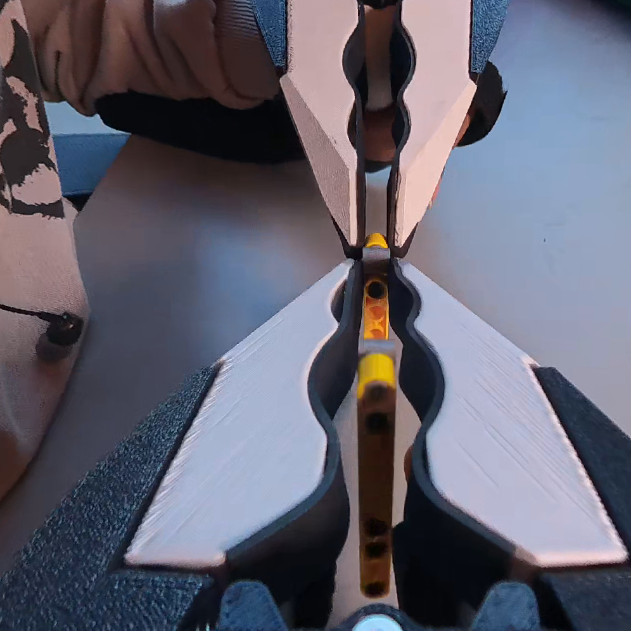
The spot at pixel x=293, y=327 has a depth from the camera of 10.7 cm.
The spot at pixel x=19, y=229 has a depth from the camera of 23.2 cm.
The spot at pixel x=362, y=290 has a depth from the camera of 13.6 cm.
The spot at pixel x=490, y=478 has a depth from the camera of 7.1 cm.
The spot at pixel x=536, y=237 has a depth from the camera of 25.8 cm.
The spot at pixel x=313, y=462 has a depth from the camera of 7.7 cm.
